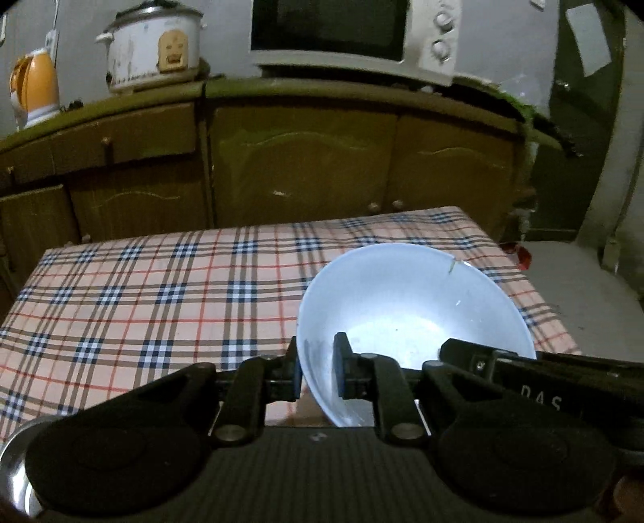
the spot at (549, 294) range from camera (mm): 1126
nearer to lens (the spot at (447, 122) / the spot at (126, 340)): spot at (126, 340)
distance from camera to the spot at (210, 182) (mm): 569
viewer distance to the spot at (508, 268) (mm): 461
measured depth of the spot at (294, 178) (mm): 577
